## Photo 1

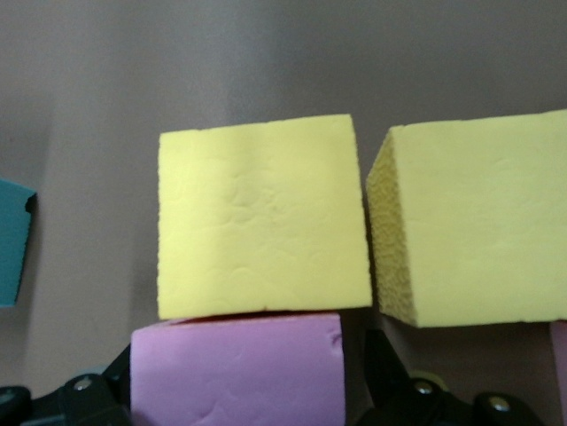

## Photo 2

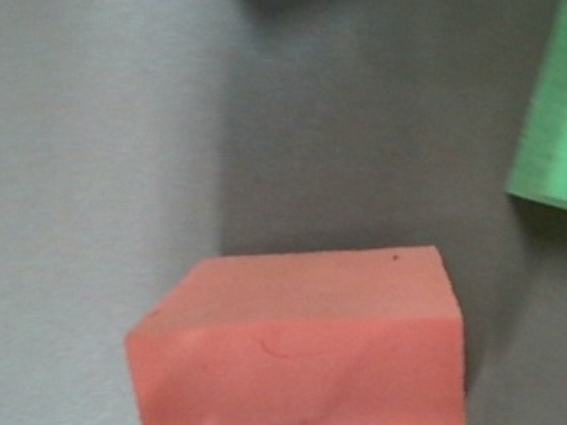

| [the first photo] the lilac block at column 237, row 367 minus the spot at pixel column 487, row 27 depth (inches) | -3.1 |
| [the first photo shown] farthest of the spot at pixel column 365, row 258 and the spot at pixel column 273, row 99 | spot at pixel column 273, row 99 |
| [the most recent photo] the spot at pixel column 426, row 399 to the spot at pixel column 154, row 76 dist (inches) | 4.5 |
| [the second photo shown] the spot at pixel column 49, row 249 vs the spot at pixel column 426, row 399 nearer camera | spot at pixel column 426, row 399 |
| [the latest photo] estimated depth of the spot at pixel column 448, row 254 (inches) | 7.2 |
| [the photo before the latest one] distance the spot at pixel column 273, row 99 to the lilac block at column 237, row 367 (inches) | 5.1 |
